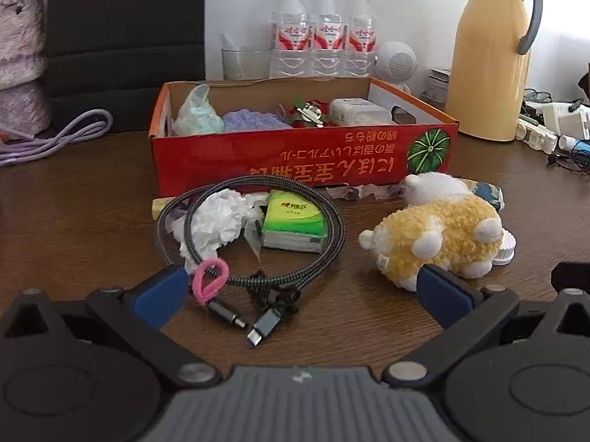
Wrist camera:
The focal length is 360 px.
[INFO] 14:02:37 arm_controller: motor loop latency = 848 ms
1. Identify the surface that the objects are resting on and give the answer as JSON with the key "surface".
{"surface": "brown wooden table"}
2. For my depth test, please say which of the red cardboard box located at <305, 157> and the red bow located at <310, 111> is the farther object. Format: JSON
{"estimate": "red bow"}
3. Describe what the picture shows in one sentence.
A gripper with blue pads faces a cluttered table holding a coiled cable, a crumpled white tissue, a green packet, a fluffy plush toy and an open red box, with bottles and a jug behind them.
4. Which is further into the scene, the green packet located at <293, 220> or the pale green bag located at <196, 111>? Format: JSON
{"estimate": "pale green bag"}
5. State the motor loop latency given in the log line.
848 ms
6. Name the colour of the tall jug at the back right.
Pale yellow
